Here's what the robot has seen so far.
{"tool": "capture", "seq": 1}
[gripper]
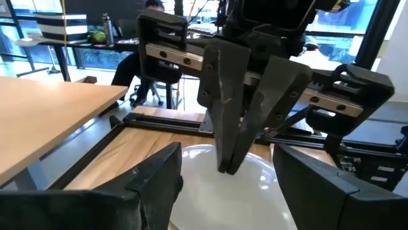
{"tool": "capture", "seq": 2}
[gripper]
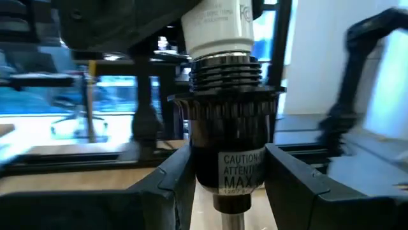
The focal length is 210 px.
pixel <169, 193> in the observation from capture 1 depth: 85 millimetres
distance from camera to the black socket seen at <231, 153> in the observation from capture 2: 81 millimetres
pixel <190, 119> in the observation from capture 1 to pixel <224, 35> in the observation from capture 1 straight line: 631 millimetres
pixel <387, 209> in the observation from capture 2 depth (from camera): 35 millimetres
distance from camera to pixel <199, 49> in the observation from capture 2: 83 millimetres
